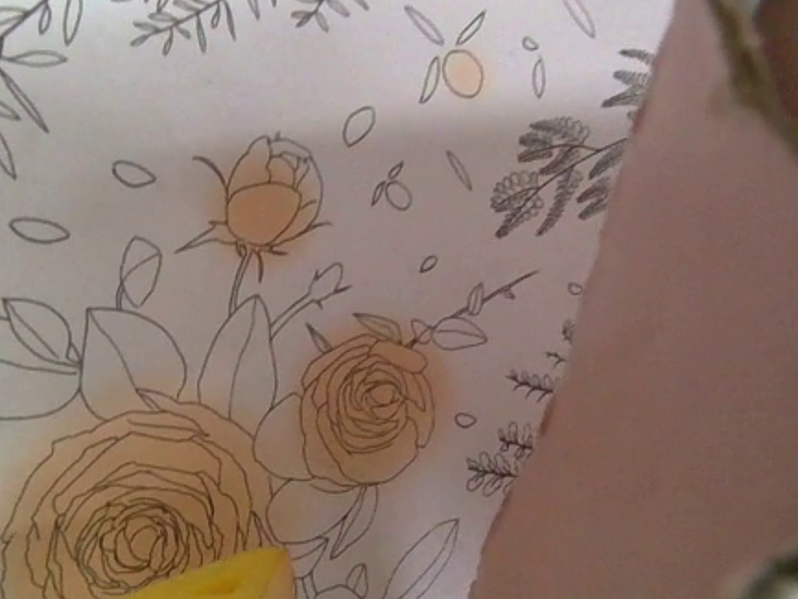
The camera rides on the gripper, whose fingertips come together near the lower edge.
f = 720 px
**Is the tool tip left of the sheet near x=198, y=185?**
no

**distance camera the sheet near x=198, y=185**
4.4 in

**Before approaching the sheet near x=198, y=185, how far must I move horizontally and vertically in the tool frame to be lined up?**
left: 1.2 in; up: 1.6 in

